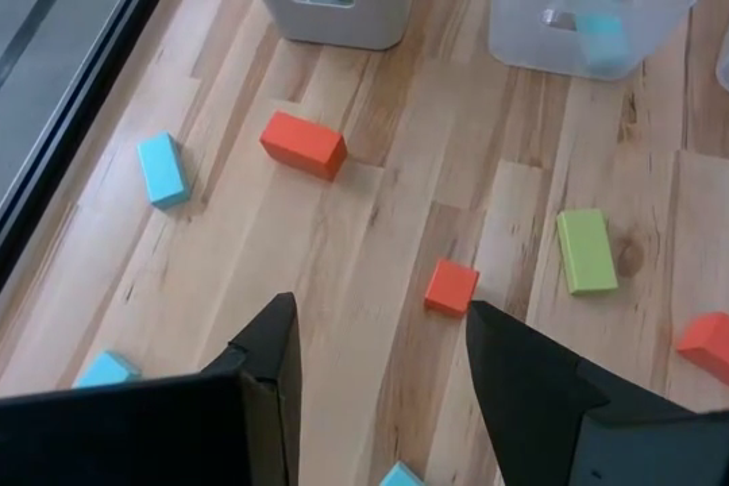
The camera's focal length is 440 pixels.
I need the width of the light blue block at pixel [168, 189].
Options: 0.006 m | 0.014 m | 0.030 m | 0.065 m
0.030 m
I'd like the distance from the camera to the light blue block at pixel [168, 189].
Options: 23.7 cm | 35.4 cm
35.4 cm
